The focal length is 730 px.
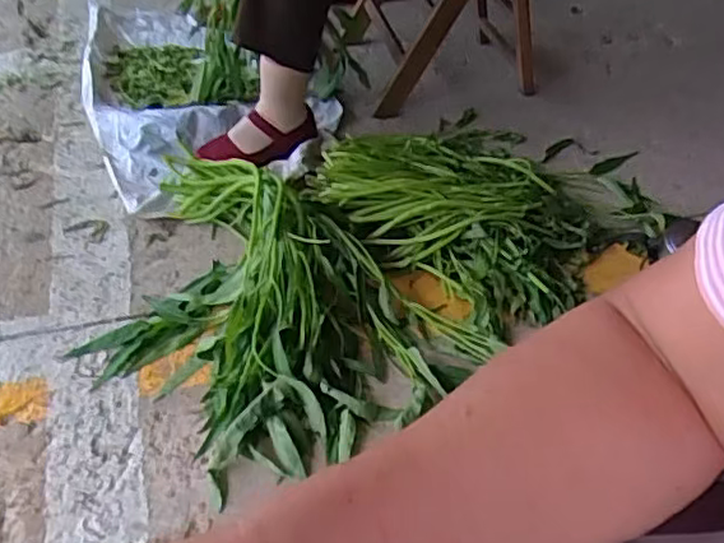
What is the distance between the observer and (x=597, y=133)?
1.491 meters

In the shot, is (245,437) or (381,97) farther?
(381,97)

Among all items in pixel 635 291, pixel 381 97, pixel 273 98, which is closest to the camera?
pixel 635 291

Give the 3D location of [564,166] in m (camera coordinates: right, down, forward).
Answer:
(0.390, -0.203, 1.397)

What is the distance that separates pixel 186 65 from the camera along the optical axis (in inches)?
64.85

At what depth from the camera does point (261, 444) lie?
35.12 inches

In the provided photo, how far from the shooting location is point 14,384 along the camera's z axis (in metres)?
0.957

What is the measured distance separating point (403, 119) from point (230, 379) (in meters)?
0.796

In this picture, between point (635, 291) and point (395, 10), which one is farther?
point (395, 10)

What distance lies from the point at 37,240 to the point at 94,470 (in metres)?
0.464

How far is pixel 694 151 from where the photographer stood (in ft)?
4.748

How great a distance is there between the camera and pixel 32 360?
39.08 inches

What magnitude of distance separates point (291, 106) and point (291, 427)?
66.0 centimetres

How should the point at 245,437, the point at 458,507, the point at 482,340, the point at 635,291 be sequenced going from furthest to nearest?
the point at 482,340, the point at 245,437, the point at 635,291, the point at 458,507

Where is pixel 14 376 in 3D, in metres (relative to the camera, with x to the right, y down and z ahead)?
(-0.456, 0.138, 0.969)

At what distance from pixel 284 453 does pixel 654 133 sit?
1077 millimetres

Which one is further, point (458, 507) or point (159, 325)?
point (159, 325)

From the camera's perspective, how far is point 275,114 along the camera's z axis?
1.342 m

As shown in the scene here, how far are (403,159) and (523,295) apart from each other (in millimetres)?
317

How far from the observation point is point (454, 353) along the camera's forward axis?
1.018 metres

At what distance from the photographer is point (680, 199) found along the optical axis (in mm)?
1315

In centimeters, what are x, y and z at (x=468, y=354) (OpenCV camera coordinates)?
(14.8, 11.6, 101.2)

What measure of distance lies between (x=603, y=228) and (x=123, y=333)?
787mm
